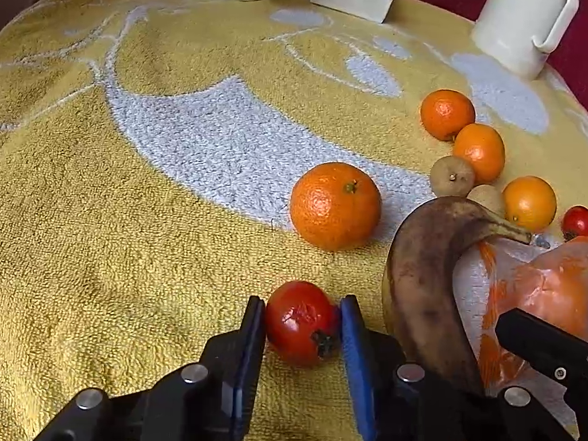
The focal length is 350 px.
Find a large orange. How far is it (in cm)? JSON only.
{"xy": [336, 206], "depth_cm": 14.1}
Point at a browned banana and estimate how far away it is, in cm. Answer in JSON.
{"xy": [426, 274], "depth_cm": 13.3}
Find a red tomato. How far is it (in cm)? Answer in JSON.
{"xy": [303, 322], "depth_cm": 10.9}
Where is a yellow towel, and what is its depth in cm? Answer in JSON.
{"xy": [76, 182], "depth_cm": 15.2}
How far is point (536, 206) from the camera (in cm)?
17.5
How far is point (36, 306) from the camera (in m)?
0.108
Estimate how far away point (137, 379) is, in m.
0.105
